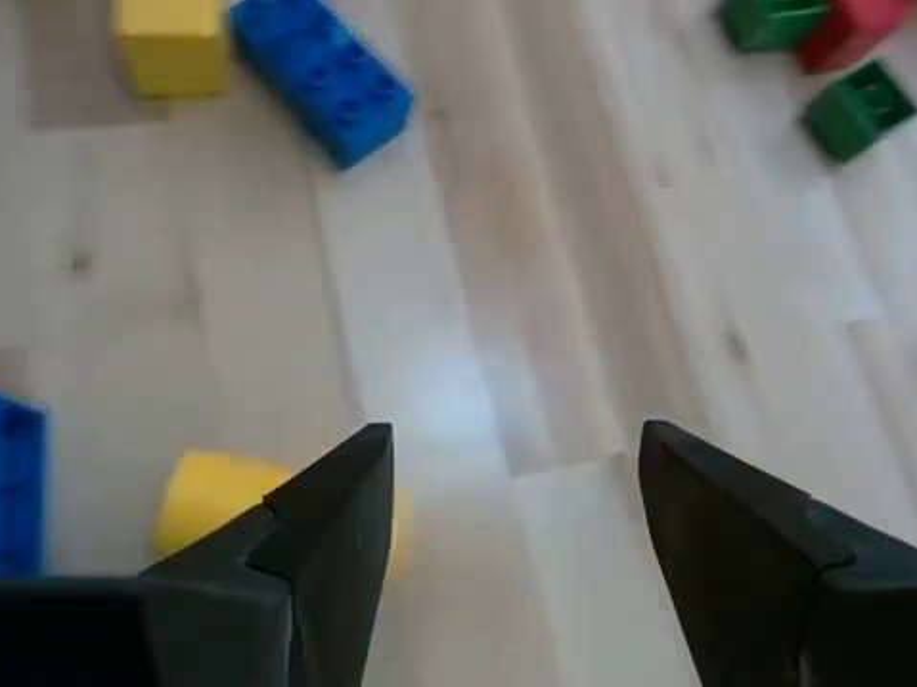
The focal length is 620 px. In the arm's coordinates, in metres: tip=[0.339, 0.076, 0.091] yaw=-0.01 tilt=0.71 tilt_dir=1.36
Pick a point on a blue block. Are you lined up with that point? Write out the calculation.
Blue block: at (322, 71)
Where the gripper would land, going straight down: (436, 499)
Error right in the picture ≈ -0.046 m
Error up in the picture ≈ 0.139 m
Picture right, in the arm's axes = (cos(yaw), sin(yaw)) = (cos(-0.01), sin(-0.01)) = (1.000, -0.010)
Picture up, in the arm's axes = (-sin(yaw), cos(yaw)) = (0.010, 1.000)
Move = error right × picture right + error up × picture up = -0.046 × (1.000, -0.010) + 0.139 × (0.010, 1.000) = (-0.045, 0.139) m
New position = tip + move = (0.339, 0.076) + (-0.045, 0.139) = (0.294, 0.215) m
Length of the move = √((-0.045)² + 0.139²) = 0.146 m
Lined up (within 0.02 m)? 0.146 ≥ 0.02, so no
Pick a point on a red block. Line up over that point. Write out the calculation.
Red block: at (841, 27)
Where the gripper would land, going straight down: (436, 499)
Error right in the picture ≈ 0.169 m
Error up in the picture ≈ 0.201 m
Picture right, in the arm's axes = (cos(yaw), sin(yaw)) = (cos(-0.01), sin(-0.01)) = (1.000, -0.010)
Picture up, in the arm's axes = (-sin(yaw), cos(yaw)) = (0.010, 1.000)
Move = error right × picture right + error up × picture up = 0.169 × (1.000, -0.010) + 0.201 × (0.010, 1.000) = (0.171, 0.199) m
New position = tip + move = (0.339, 0.076) + (0.171, 0.199) = (0.510, 0.275) m
Length of the move = √(0.171² + 0.199²) = 0.262 m
Already lined up (within 0.02 m)? 0.262 ≥ 0.02, so no
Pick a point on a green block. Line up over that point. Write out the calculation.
Green block: at (862, 106)
Where the gripper would land, going straight down: (436, 499)
Error right in the picture ≈ 0.177 m
Error up in the picture ≈ 0.165 m
Picture right, in the arm's axes = (cos(yaw), sin(yaw)) = (cos(-0.01), sin(-0.01)) = (1.000, -0.010)
Picture up, in the arm's axes = (-sin(yaw), cos(yaw)) = (0.010, 1.000)
Move = error right × picture right + error up × picture up = 0.177 × (1.000, -0.010) + 0.165 × (0.010, 1.000) = (0.179, 0.163) m
New position = tip + move = (0.339, 0.076) + (0.179, 0.163) = (0.518, 0.239) m
Length of the move = √(0.179² + 0.163²) = 0.242 m
Already lined up (within 0.02 m)? 0.242 ≥ 0.02, so no
